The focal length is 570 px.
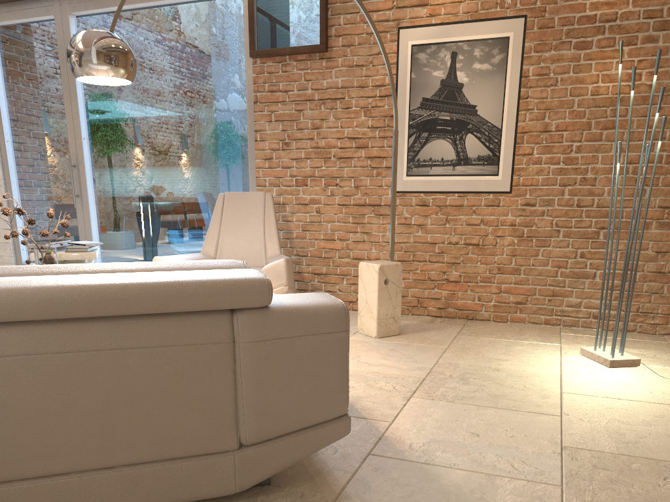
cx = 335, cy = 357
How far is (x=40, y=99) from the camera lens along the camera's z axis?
5665 mm

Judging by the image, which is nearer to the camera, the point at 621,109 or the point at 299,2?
the point at 621,109

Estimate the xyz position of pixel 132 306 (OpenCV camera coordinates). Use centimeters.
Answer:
(-55, -14, 155)

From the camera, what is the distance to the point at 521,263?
4.37 metres

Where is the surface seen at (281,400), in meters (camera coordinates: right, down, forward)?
(-0.17, 0.13, 1.76)

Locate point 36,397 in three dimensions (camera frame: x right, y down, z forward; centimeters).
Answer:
(-80, 11, 153)

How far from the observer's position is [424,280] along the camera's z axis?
4658 millimetres

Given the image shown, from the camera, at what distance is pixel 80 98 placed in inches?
215

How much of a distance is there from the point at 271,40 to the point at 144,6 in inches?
53.5

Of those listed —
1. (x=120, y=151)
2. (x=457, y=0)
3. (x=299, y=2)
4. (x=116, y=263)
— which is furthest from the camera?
(x=120, y=151)

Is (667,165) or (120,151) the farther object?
(120,151)

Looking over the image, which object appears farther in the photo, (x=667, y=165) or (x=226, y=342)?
(x=667, y=165)

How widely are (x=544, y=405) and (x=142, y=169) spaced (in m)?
4.43

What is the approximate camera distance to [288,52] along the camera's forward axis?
4.53 meters

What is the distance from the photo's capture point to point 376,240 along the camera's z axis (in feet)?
15.5

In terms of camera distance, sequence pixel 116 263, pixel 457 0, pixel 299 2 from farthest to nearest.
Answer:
1. pixel 299 2
2. pixel 457 0
3. pixel 116 263

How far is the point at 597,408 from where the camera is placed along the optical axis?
106 inches

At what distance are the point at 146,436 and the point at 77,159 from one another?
493cm

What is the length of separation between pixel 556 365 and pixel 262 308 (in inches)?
90.5

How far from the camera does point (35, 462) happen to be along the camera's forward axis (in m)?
1.58

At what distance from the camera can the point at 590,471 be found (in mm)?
2077

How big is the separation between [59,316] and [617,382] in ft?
9.06

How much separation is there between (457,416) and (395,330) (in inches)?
61.2
